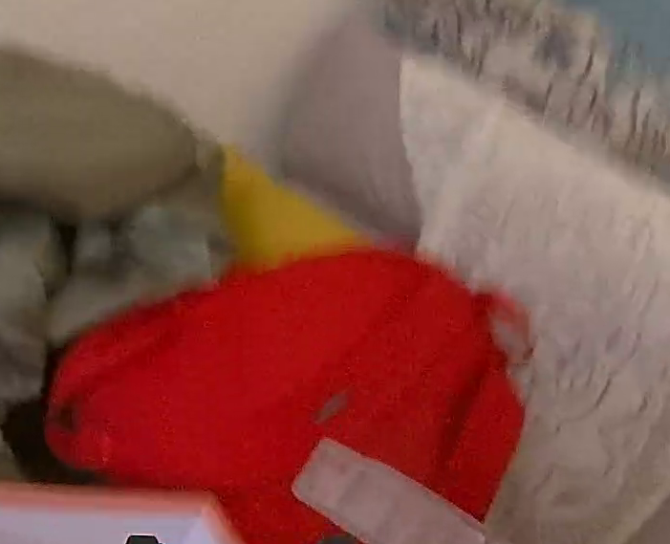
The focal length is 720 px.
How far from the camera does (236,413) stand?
0.594m

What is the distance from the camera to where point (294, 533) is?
23.33 inches

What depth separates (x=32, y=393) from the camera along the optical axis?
53.8 centimetres

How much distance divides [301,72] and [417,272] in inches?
16.30

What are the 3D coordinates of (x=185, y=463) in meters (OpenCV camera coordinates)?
(-0.122, 0.156, 0.564)

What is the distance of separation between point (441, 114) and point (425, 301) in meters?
0.230

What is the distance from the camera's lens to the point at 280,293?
662 millimetres

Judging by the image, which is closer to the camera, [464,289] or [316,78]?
[464,289]

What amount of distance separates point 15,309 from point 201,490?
0.212 m

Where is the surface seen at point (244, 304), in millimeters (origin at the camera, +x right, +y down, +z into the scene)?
(-82, 29, 641)

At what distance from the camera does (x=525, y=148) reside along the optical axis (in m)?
0.745

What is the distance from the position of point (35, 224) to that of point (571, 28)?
0.652 m

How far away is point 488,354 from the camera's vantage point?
0.699 metres

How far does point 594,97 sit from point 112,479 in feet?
2.121

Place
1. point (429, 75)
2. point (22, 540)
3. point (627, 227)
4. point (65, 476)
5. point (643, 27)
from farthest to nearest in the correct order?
1. point (643, 27)
2. point (429, 75)
3. point (627, 227)
4. point (65, 476)
5. point (22, 540)

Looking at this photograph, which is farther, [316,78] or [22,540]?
[316,78]

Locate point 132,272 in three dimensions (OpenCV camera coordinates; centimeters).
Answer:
(-17.2, -0.2, 59.5)

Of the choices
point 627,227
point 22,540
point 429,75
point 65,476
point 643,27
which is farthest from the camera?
point 643,27

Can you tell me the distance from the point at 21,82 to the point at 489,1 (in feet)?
1.976

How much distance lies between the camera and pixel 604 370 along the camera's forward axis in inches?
25.58

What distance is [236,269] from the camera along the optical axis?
678 mm

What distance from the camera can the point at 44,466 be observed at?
54.2cm

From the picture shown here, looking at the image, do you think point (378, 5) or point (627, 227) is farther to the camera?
point (378, 5)
